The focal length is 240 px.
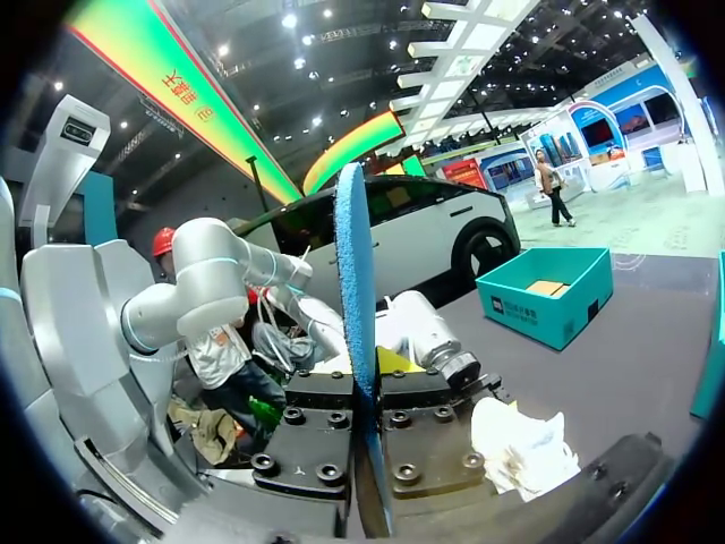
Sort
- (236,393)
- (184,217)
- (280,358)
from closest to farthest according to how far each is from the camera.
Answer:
(236,393) → (280,358) → (184,217)

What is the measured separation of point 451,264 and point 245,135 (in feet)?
19.006

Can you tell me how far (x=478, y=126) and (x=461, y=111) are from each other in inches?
29.80

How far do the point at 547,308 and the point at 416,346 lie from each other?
310 millimetres

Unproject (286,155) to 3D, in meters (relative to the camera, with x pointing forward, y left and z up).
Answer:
(6.202, 2.364, 3.037)

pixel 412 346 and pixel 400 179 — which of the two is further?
pixel 400 179

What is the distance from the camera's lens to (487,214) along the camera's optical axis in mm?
2769

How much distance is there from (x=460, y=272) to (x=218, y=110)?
615.6 cm

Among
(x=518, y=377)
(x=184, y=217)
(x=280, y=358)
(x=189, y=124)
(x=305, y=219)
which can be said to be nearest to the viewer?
(x=518, y=377)

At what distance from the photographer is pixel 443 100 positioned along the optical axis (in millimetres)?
6230

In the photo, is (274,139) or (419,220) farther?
(274,139)

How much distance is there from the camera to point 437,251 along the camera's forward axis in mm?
2729

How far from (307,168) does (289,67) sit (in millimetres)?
3031

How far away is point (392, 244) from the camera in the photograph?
2670 mm

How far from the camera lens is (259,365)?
1537mm

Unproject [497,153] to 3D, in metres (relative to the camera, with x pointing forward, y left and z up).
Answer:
(6.135, -4.025, 3.329)

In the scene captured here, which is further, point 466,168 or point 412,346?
point 466,168

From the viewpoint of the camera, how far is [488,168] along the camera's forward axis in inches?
244.29

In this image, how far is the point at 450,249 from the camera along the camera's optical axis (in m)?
2.745

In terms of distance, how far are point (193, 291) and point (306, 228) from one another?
243.9cm

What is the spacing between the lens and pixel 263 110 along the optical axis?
193.51 inches

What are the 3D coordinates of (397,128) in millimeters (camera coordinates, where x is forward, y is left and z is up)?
(6279, -854, 3887)

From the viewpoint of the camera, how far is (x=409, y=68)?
515.3 cm
